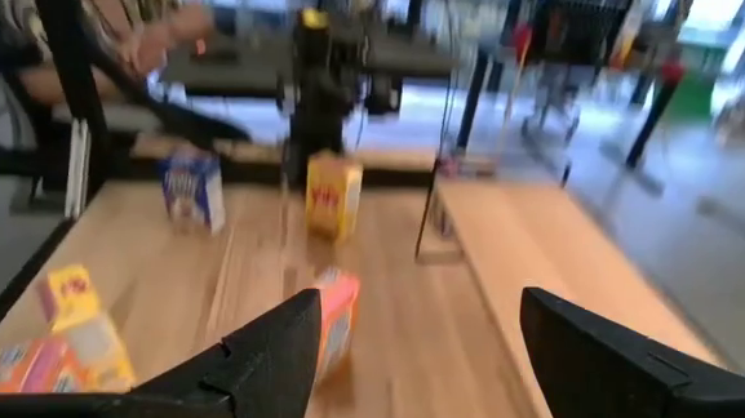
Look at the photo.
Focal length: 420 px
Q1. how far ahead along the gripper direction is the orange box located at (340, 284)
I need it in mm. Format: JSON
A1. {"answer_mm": 283}

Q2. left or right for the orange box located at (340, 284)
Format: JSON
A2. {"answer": "left"}

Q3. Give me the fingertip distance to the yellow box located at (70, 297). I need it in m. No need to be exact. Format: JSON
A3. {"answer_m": 0.39}

